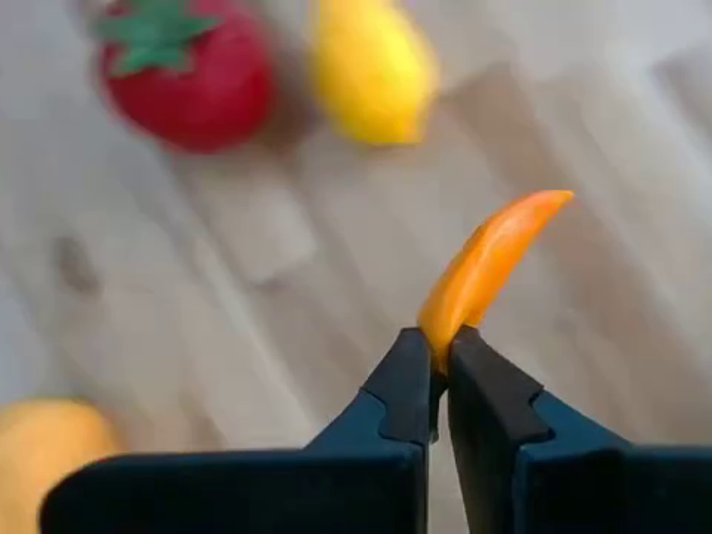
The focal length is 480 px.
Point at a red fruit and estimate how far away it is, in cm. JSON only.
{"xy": [181, 61], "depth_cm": 17.3}
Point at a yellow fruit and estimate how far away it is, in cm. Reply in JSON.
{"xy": [46, 436], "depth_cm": 19.0}
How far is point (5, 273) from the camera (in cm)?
23.6
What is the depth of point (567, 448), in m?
0.06
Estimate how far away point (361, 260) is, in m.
0.23
